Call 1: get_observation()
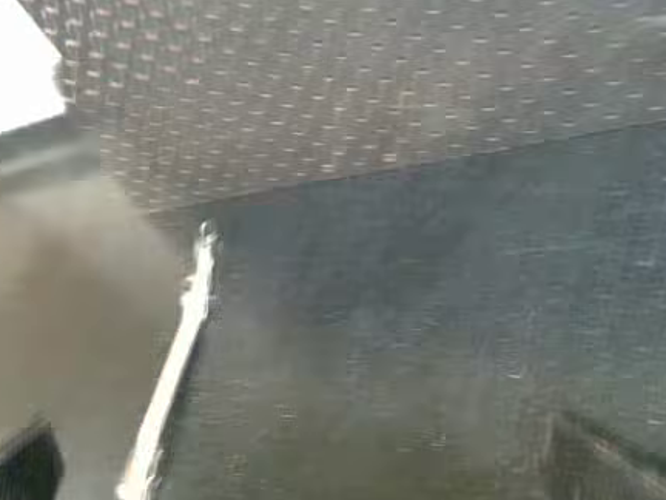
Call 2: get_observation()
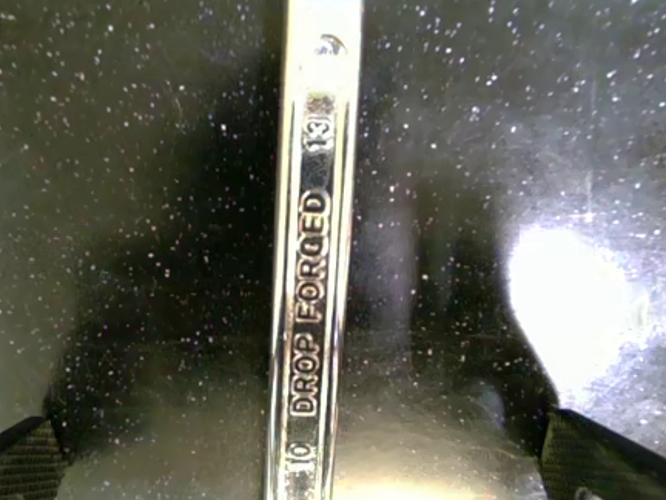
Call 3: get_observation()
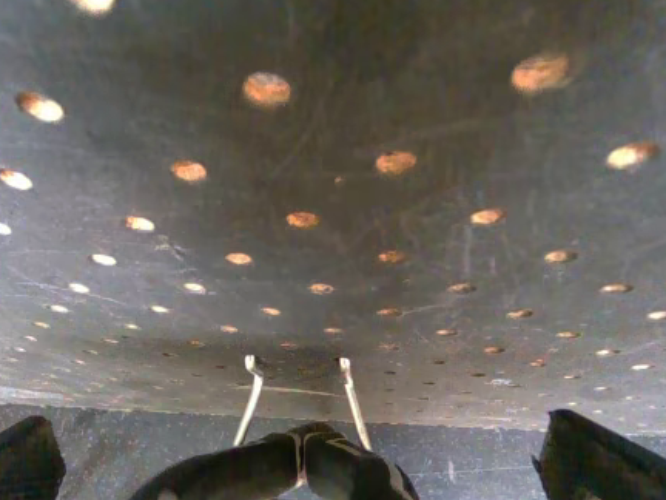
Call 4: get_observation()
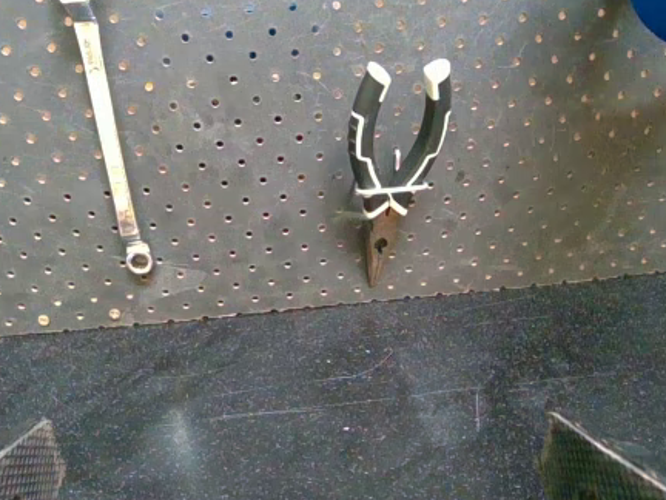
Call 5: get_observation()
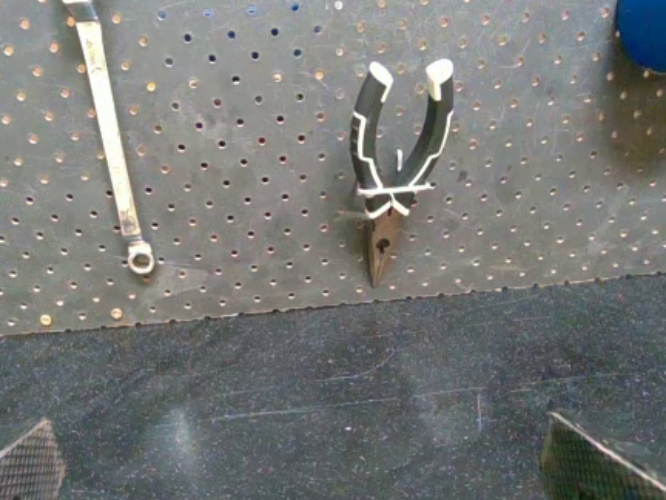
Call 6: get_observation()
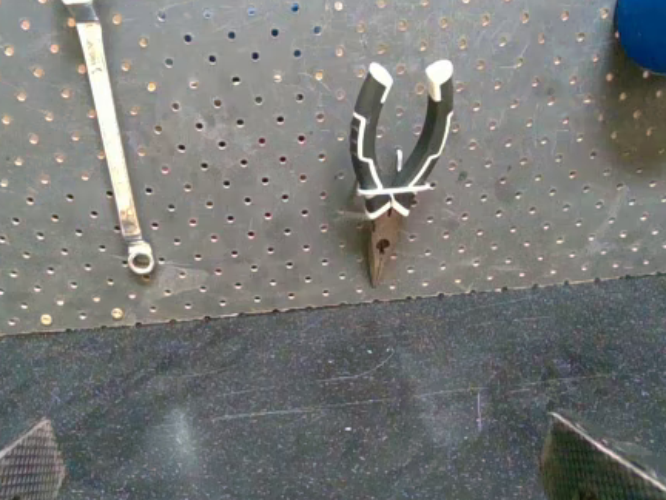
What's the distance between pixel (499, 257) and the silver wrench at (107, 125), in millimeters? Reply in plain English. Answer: roughly 293 mm
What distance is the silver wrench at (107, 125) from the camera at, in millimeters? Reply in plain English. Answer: About 296 mm from the camera.
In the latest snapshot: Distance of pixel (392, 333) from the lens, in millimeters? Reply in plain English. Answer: Maybe 359 mm.
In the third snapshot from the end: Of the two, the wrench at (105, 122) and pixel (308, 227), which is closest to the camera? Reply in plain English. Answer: The wrench at (105, 122) is in front.
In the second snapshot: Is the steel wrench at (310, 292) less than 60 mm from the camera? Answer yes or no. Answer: No
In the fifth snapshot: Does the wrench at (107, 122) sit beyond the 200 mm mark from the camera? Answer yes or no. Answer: Yes
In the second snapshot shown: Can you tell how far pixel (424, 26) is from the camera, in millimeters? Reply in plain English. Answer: Estimated at 75 mm.
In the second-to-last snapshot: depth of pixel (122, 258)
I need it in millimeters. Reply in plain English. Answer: Estimated at 341 mm.
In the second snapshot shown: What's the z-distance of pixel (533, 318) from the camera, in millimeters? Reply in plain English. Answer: 86 mm.
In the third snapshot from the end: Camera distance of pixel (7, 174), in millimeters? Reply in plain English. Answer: It's roughly 303 mm from the lens.
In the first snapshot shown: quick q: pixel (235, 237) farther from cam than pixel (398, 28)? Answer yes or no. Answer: Yes
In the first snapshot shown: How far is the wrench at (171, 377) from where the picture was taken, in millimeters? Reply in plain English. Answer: The wrench at (171, 377) sits about 339 mm away.
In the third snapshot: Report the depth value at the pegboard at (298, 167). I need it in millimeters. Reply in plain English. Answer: Looks like 60 mm.
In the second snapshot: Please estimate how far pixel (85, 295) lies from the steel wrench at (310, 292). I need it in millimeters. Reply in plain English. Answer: Just about 37 mm.
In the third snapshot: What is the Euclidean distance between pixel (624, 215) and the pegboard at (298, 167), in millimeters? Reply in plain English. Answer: Somewhere around 42 mm.
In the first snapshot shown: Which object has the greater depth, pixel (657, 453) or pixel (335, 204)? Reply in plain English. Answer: Probably pixel (335, 204).
